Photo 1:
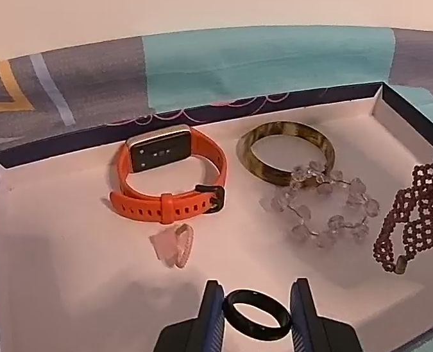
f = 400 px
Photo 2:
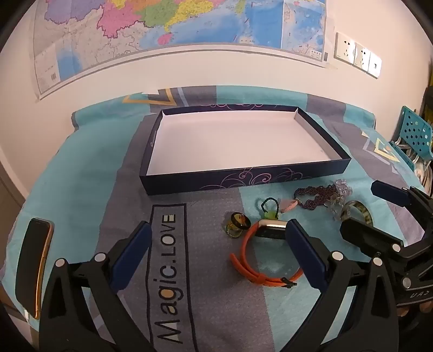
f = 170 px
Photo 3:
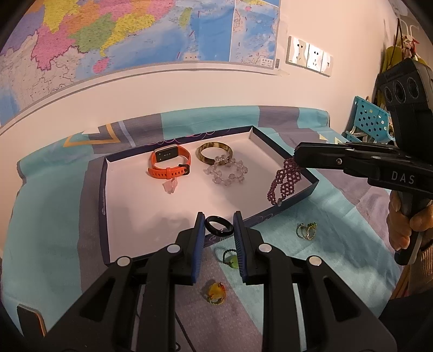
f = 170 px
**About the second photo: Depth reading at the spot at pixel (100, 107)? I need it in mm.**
341 mm

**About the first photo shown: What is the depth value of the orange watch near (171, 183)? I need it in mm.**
242 mm

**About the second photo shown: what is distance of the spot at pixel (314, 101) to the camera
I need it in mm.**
383 mm

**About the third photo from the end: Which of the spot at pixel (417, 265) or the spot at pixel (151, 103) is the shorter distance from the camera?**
the spot at pixel (417, 265)

